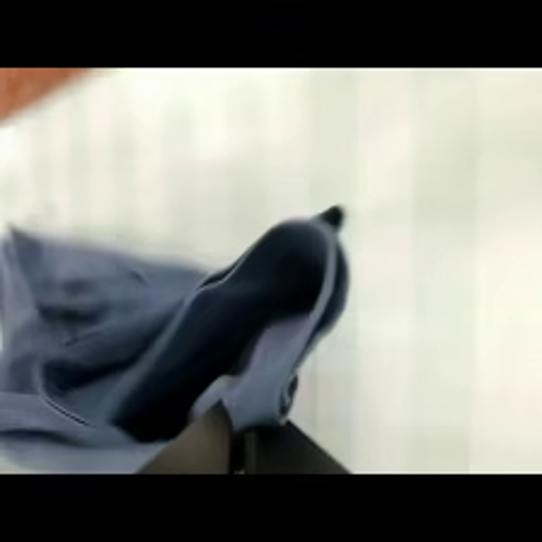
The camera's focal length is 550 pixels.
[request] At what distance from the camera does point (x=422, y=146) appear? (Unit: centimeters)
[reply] Point (x=422, y=146) sits about 32.5 centimeters away.
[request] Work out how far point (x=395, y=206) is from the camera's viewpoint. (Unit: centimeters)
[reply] Somewhere near 34.1 centimeters.
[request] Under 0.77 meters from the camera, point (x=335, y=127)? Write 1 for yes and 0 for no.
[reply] 1
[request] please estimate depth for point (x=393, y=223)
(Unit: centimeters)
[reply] About 34.4 centimeters from the camera.
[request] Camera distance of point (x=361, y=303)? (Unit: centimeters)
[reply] 36.9 centimeters, roughly.
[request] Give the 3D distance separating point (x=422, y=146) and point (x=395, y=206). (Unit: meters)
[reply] I'd say 0.038 meters.
